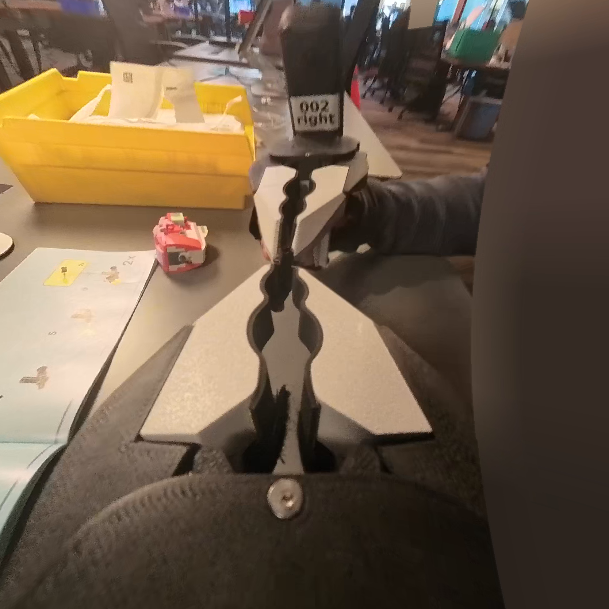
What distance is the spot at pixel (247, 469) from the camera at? 7.0 in
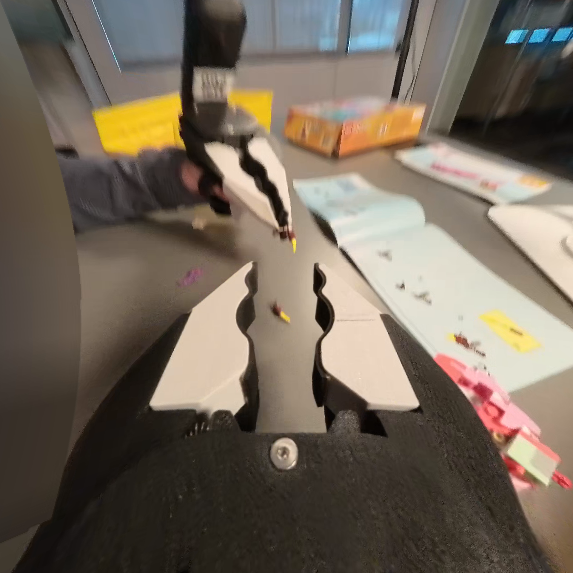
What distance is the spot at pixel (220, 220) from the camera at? 13.8 in
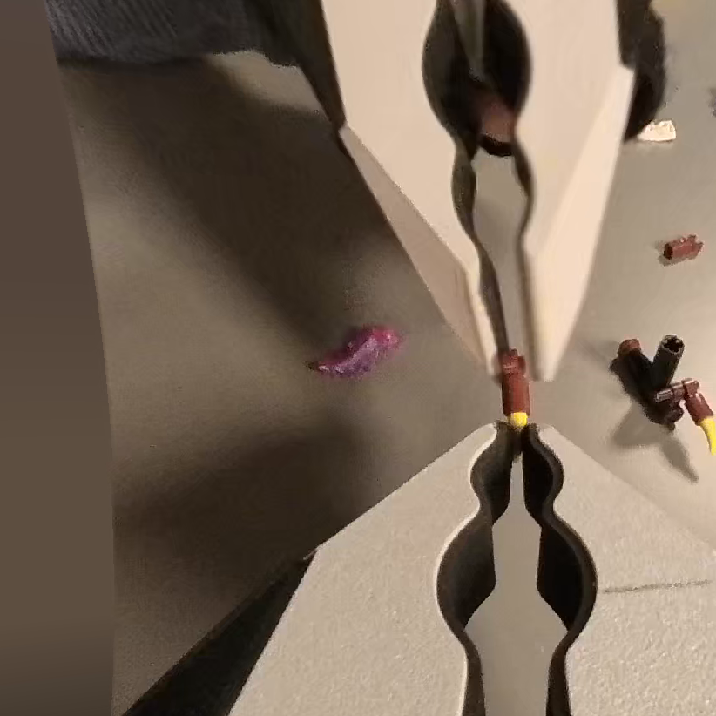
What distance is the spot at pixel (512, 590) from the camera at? 6.8 in
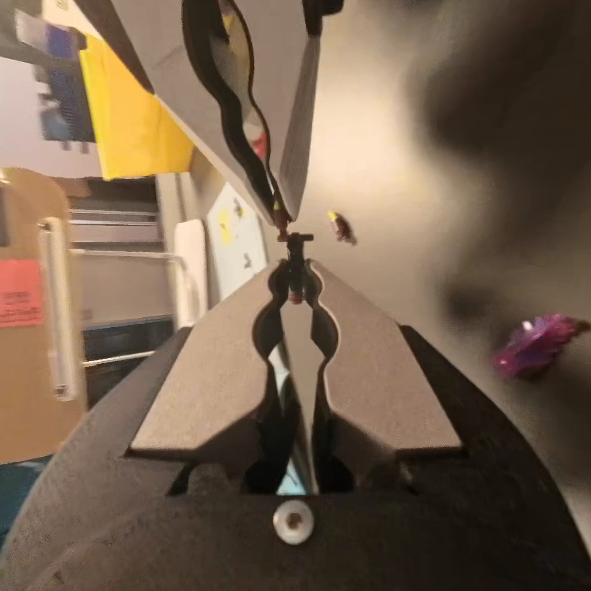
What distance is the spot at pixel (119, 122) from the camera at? 13.8 in
